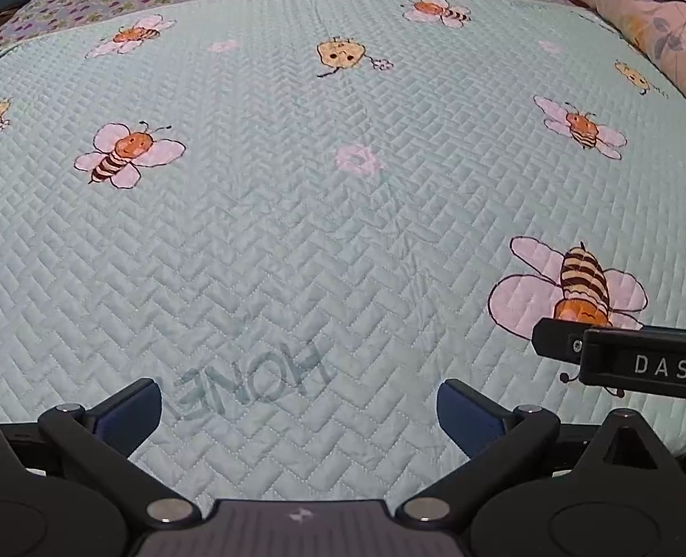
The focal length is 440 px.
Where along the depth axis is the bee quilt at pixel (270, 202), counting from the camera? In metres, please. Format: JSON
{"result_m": 0.399}
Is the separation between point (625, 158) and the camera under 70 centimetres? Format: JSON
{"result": true}
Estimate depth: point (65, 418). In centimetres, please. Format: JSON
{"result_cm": 8.2}
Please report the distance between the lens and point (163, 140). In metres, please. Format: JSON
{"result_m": 0.455}
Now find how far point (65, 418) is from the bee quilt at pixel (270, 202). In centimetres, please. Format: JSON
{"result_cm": 33.4}
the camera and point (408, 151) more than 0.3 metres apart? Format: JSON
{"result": true}
